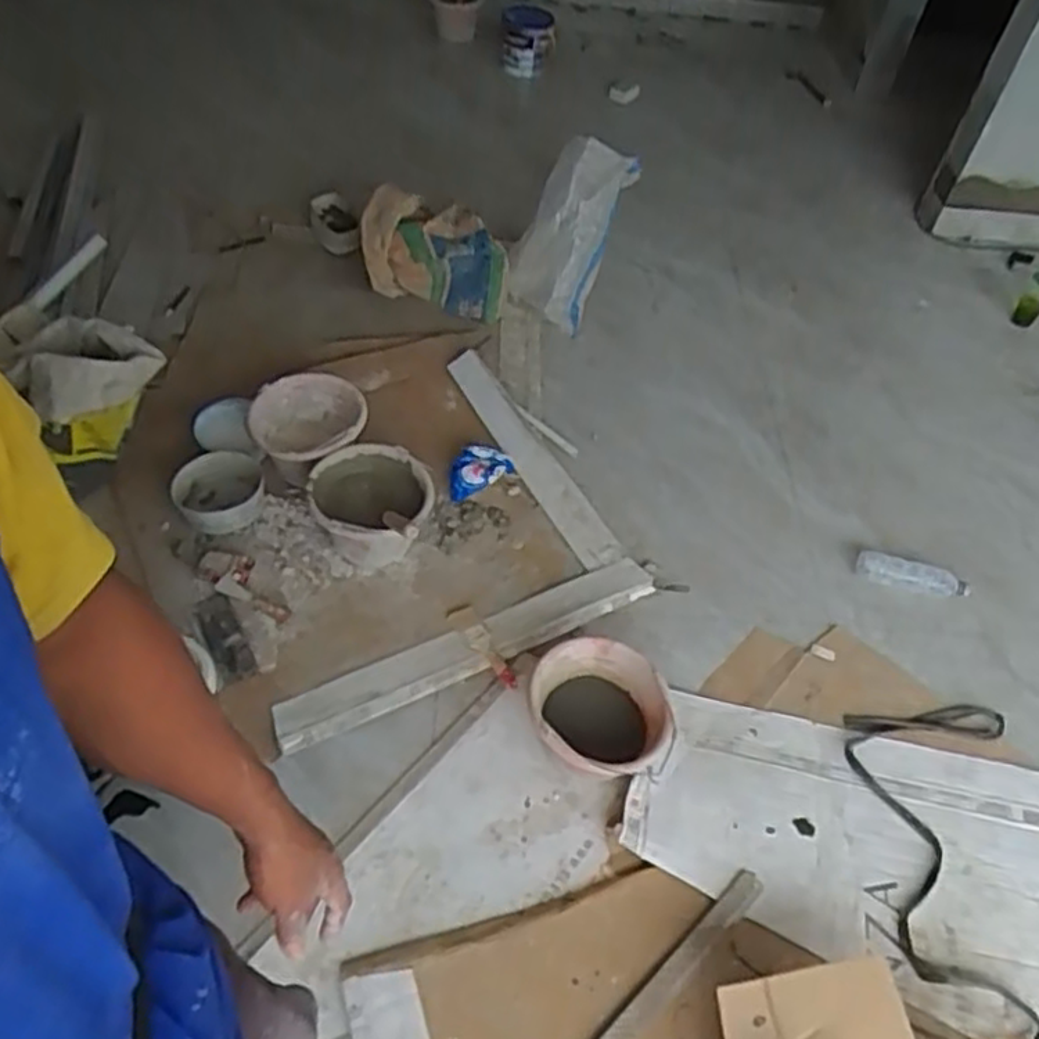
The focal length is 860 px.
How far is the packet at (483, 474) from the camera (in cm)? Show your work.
Edges: (449, 497), (512, 462)
True size ≈ 16.3 cm
Size in pixels = sqrt((512 - 449)^2 + (497 - 462)^2) = 72 px
Distance from the camera = focal length * true size / size in pixels = 860 * 16.3 / 72 = 194.7 cm
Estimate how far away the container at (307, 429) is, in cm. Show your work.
Edges: (267, 456), (352, 383)
True size ≈ 24.6 cm
Size in pixels = sqrt((352 - 267)^2 + (456 - 383)^2) = 112 px
Distance from the camera = focal length * true size / size in pixels = 860 * 24.6 / 112 = 188.9 cm
